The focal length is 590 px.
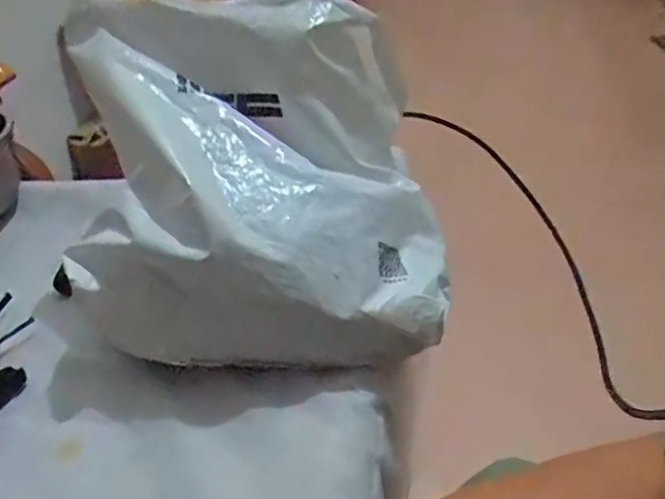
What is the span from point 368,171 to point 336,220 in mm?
82

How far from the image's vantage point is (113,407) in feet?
1.386

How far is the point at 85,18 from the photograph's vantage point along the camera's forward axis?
48.4 centimetres

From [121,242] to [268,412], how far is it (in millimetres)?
154

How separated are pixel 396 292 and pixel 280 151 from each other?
0.458ft

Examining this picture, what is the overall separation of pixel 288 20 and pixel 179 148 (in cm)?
14.7

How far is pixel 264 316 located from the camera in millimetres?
404

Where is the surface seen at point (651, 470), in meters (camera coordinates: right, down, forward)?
(0.168, 0.116, 0.301)

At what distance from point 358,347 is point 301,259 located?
76 mm

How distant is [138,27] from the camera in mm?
488

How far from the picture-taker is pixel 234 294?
1.309 ft

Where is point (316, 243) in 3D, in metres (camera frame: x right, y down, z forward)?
(-0.011, -0.004, 0.410)

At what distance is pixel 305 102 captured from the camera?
0.475m

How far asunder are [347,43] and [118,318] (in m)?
0.284

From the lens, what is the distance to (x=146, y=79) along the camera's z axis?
45.8 cm

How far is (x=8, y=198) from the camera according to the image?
2.224ft

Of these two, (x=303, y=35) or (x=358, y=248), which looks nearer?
(x=358, y=248)

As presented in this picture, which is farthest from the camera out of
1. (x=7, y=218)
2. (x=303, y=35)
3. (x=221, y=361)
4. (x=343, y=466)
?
(x=7, y=218)

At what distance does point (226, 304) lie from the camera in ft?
1.318

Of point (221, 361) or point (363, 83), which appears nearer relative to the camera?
point (221, 361)

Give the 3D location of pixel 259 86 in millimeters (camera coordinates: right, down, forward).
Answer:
(-59, -132, 481)

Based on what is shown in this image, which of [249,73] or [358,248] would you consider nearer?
[358,248]

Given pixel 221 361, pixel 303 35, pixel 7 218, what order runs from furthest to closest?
pixel 7 218 → pixel 303 35 → pixel 221 361
